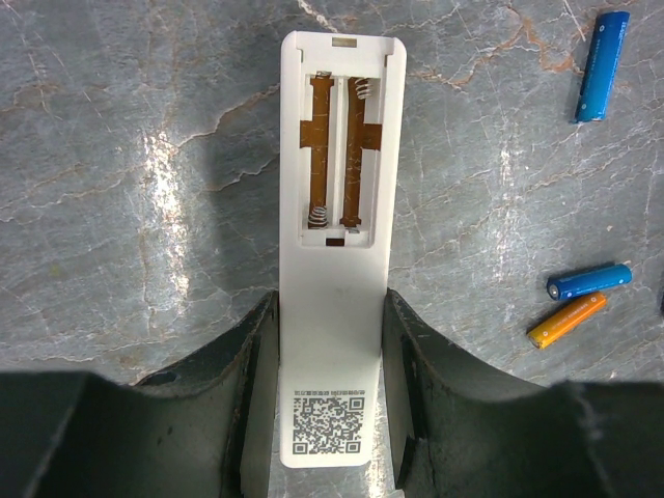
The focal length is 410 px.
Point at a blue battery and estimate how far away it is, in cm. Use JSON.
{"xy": [589, 281], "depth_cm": 20.4}
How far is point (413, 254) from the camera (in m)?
0.185
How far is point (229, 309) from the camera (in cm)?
17.3
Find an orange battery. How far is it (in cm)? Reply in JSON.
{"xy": [566, 320], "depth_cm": 20.9}
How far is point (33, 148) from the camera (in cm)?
13.9
